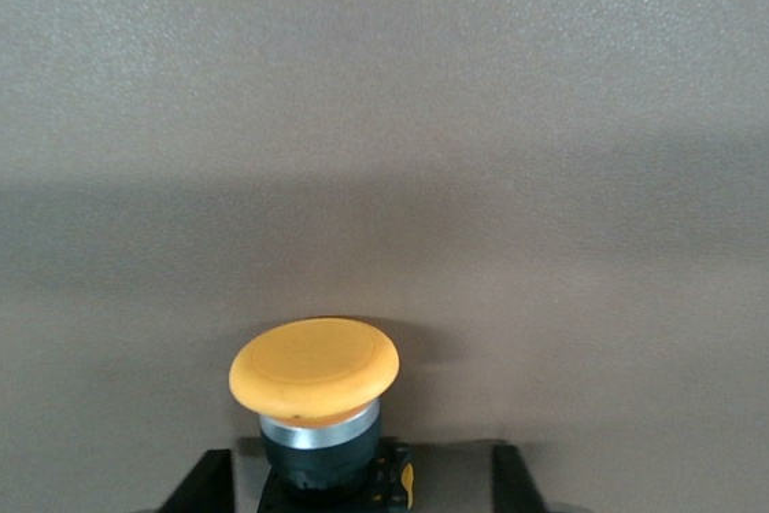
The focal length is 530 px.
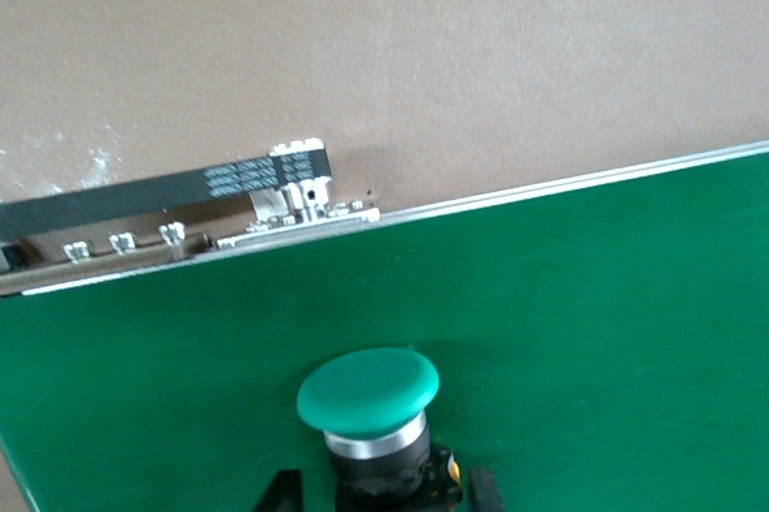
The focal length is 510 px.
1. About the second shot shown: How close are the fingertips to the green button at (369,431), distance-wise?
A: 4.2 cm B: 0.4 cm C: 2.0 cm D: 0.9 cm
A
